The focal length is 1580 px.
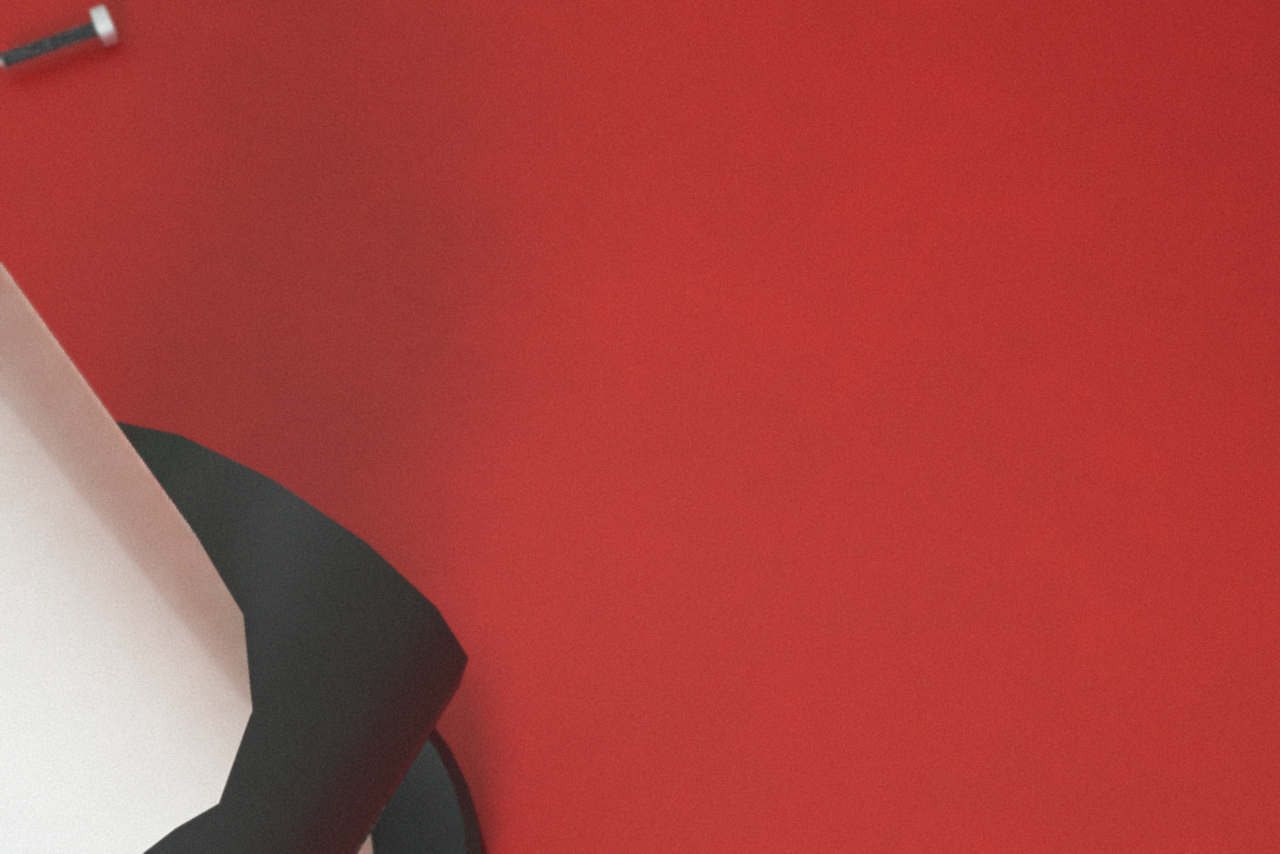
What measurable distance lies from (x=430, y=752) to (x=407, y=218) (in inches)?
8.88

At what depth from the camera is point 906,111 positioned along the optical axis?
62.4 cm

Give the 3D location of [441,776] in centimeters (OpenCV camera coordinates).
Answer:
(-5.7, 10.0, 45.1)

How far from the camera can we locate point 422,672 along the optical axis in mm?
353

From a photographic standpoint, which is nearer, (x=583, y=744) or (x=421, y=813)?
(x=421, y=813)

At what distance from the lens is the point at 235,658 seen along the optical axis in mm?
314

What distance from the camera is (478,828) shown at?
1.468ft

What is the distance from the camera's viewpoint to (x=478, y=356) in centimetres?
56.6

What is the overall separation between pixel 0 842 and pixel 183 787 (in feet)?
0.113

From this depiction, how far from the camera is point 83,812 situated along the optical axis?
283mm

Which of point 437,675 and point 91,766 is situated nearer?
point 91,766

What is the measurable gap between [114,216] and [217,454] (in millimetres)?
294

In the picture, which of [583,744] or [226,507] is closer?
[226,507]

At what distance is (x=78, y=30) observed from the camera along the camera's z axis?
63.3 centimetres

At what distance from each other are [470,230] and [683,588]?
0.548 feet

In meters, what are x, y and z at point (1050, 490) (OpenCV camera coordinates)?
(0.140, 0.022, 0.538)

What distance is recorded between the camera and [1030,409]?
554 mm

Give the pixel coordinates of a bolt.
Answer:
[64,39]
